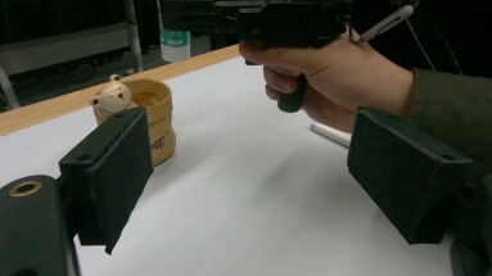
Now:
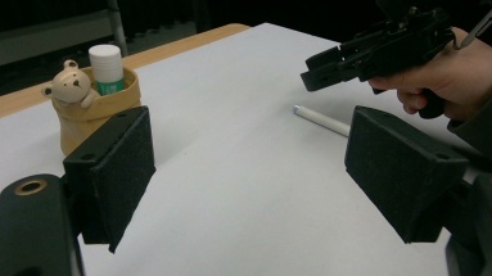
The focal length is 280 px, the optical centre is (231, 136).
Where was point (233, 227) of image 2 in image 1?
[256, 234]
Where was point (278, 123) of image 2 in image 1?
[295, 138]
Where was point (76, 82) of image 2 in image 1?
[120, 95]
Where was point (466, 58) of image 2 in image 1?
moved
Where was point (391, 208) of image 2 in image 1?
on the gripper
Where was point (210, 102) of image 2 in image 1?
[230, 115]
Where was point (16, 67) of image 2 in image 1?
[35, 74]
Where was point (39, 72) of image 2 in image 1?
[56, 79]
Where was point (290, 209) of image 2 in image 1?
[309, 220]
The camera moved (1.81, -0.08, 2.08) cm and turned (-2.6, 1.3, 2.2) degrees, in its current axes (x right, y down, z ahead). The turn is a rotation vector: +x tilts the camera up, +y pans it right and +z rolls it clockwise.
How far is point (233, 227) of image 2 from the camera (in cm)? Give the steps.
Same point in image 1: (256, 234)
Lens distortion: small
Corrected for the turn = (256, 234) rotated by (2.6, -1.3, -2.2) degrees = (253, 219)
Parallax in x = 253 − 233 = 20 px
Pixels from centre = 253 − 231 = 22 px
Depth = (focal length × move right − pixels from centre × move ahead) ÷ parallax = (280 × 1.81 − 22 × 2.08) ÷ 20 = (506.8 − 45.76) ÷ 20 = 461.04 ÷ 20 = 23.1 cm
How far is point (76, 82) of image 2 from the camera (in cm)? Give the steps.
Same point in image 1: (120, 95)
Lens distortion: small
Corrected for the turn = (120, 95) rotated by (2.6, -1.3, -2.2) degrees = (110, 86)
Parallax in x = 110 − 76 = 34 px
Pixels from centre = 110 − 231 = -121 px
Depth = (focal length × move right − pixels from centre × move ahead) ÷ parallax = (280 × 1.81 − (-121) × 2.08) ÷ 34 = (506.8 − (-251.68)) ÷ 34 = 758.48 ÷ 34 = 22.3 cm
